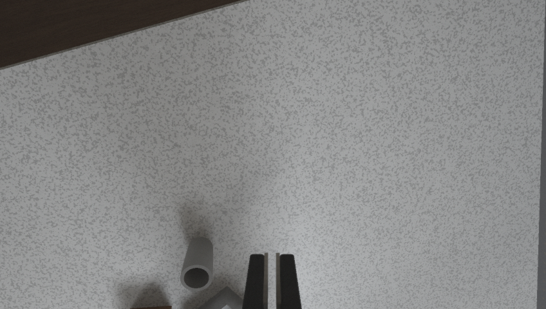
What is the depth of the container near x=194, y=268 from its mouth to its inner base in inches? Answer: 2 inches.
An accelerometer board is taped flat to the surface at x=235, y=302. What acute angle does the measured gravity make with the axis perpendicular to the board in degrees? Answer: 90 degrees.
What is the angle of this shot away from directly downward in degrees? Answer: 20 degrees.
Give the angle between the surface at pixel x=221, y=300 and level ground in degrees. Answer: 90 degrees.
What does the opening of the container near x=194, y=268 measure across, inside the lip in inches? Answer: 1 inch.
